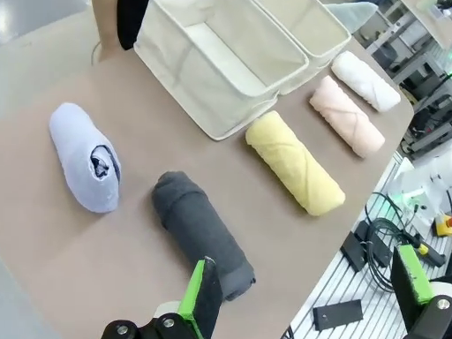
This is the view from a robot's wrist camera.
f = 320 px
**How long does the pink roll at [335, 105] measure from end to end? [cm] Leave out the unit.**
20.7

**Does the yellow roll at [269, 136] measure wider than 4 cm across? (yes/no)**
yes

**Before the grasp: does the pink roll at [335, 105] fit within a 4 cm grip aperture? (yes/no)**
no

